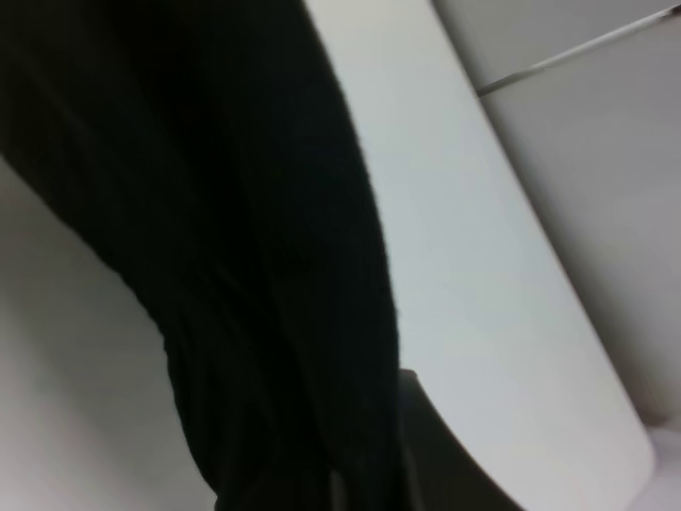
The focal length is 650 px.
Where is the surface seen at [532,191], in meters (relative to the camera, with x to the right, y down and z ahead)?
(0.190, -0.065, 0.651)

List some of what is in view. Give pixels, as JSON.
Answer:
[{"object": "cloth", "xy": [212, 212]}]

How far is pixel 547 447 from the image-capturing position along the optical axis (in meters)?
0.623

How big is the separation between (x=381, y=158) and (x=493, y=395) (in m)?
0.239

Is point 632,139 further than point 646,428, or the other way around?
point 646,428

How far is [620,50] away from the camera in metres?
0.502

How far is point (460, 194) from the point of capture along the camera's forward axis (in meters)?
0.586

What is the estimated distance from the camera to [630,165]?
1.800 ft

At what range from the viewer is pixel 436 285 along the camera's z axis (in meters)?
0.569

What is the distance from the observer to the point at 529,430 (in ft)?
2.010

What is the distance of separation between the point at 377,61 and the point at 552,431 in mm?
383

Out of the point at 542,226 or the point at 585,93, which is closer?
the point at 585,93

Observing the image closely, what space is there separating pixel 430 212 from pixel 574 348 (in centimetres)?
21.4

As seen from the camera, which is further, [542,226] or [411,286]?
[542,226]

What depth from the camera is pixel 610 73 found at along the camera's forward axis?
0.519 metres

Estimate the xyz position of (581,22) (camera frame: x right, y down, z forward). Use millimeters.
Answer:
(189, -185, 518)

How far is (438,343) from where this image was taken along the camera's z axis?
567 millimetres

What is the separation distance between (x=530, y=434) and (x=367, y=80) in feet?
1.174
